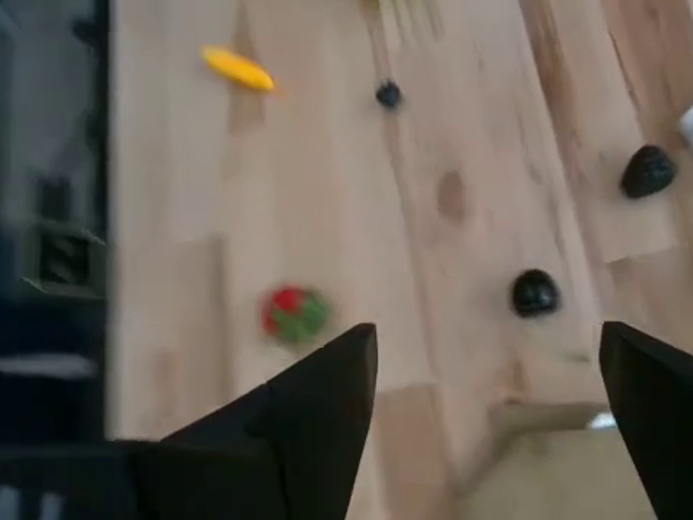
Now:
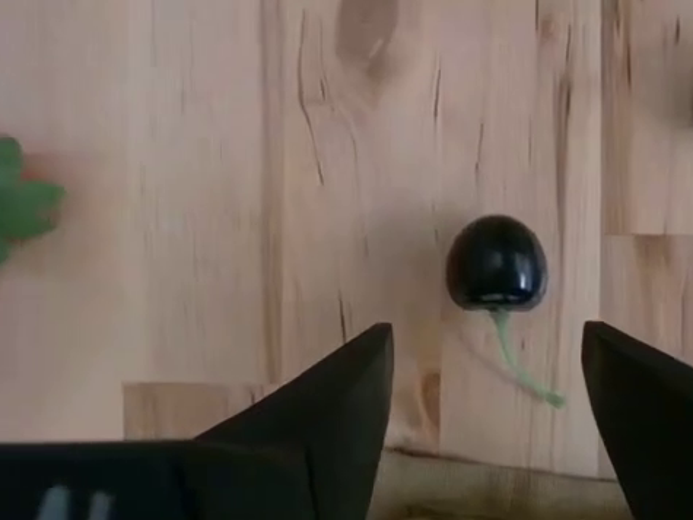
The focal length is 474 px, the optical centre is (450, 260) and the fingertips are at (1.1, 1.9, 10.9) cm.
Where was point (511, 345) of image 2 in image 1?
[553, 335]
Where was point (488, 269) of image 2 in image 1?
[527, 295]
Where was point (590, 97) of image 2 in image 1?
[566, 204]
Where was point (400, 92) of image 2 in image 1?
[472, 225]
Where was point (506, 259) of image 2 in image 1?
[535, 290]
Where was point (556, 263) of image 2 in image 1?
[567, 288]
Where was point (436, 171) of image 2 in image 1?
[497, 257]
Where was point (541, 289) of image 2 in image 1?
[559, 302]
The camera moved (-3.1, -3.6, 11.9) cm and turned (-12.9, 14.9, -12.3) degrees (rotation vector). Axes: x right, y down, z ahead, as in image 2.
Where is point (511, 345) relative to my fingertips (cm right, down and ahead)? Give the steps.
Same point in image 1: (553, 335)
Lens distortion: small
Corrected for the turn = (553, 335) rotated by (12.9, -14.9, 12.3) degrees = (422, 234)
Parallax in y = 234 − 345 = -111 px
Pixels from centre = 234 − 260 = -26 px
Depth = (focal length × move down − pixels from centre × move ahead) ÷ parallax = (474 × (-3.6) − (-26) × 11.9) ÷ (-111) = (-1706.4 − (-309.4)) ÷ (-111) = -1397 ÷ (-111) = 12.6 cm
Right of the camera = (x − centre x) × depth ÷ focal length = (511 − 450) × 12.6 ÷ 474 = 1.6 cm
Down from the camera = (y − centre y) × depth ÷ focal length = (345 − 260) × 12.6 ÷ 474 = 2.3 cm
From the fingertips = (right, down, depth) − fingertips = (1.6, 2.3, 12.6) − (1.1, 1.9, 10.9) = (0.5, 0.4, 1.7) cm
Between the fingers? maybe
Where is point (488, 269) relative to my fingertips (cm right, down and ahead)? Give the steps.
Same point in image 1: (527, 295)
Lens distortion: small
Corrected for the turn = (527, 295) rotated by (12.9, -14.9, 12.3) degrees = (406, 190)
Parallax in x = 406 − 488 = -82 px
Pixels from centre = 406 − 450 = -44 px
Depth = (focal length × move right − pixels from centre × move ahead) ÷ parallax = (474 × (-3.1) − (-44) × 11.9) ÷ (-82) = (-1469.4 − (-523.6)) ÷ (-82) = -945.8 ÷ (-82) = 11.5 cm
Right of the camera = (x − centre x) × depth ÷ focal length = (488 − 450) × 11.5 ÷ 474 = 0.9 cm
Down from the camera = (y − centre y) × depth ÷ focal length = (269 − 260) × 11.5 ÷ 474 = 0.2 cm
From the fingertips = (right, down, depth) − fingertips = (0.9, 0.2, 11.5) − (1.1, 1.9, 10.9) = (-0.2, -1.7, 0.6) cm
Between the fingers? maybe
